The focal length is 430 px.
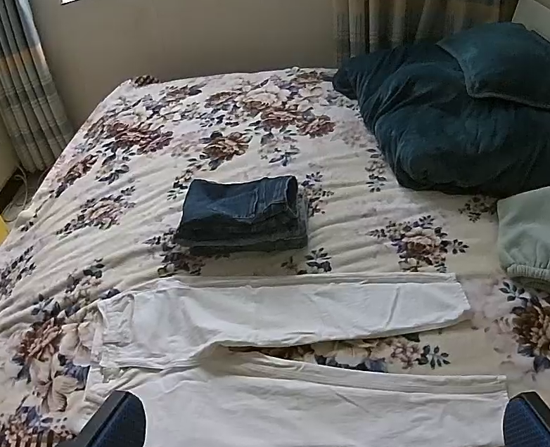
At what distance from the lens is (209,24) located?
2.102 m

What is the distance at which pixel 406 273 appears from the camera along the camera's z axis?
3.573 ft

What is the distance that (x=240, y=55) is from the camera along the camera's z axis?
2213 mm

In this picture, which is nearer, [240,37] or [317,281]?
[317,281]

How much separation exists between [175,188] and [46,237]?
505mm

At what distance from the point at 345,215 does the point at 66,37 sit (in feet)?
6.621

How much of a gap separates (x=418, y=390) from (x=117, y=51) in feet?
7.504

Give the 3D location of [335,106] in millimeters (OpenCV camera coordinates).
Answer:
(245, -498, 1767)

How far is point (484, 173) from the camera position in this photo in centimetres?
123.4

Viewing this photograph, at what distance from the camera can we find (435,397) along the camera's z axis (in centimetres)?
83.4

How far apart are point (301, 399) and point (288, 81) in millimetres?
1546

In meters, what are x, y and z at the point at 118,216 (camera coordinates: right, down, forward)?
(-0.532, -0.033, 1.399)

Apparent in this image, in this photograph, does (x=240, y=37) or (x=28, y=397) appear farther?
(x=240, y=37)

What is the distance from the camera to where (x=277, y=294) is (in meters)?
1.091

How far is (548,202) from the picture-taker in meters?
1.103

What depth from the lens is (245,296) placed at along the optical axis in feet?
3.580

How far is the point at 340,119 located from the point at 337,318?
929 mm

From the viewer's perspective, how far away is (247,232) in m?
1.158

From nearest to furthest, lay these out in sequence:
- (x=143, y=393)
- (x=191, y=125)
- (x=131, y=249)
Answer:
(x=143, y=393) < (x=131, y=249) < (x=191, y=125)

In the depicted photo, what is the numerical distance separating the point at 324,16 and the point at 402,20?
39.2cm

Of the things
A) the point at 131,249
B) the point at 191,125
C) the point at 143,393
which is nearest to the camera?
the point at 143,393

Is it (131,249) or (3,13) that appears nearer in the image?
(131,249)

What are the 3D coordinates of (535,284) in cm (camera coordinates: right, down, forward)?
(71.6, 15.7, 102.5)
